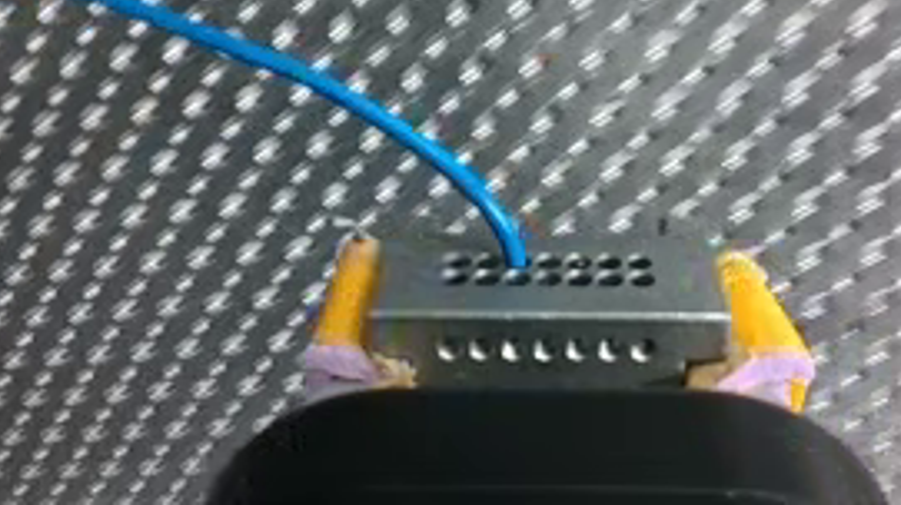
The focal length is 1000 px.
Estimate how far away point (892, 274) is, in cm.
33.2
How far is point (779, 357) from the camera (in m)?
0.121
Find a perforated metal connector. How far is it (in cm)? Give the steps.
Position in the image: (603, 317)
Endpoints: (377, 308), (726, 318)
Size in pixels = sqrt((726 - 377)^2 + (318 - 308)^2) = 349 px
Actual size ≈ 4.2 cm
Distance from the camera = focal length * actual size / size in pixels = 1000 * 4.2 / 349 = 12.0 cm
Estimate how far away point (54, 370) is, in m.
0.414
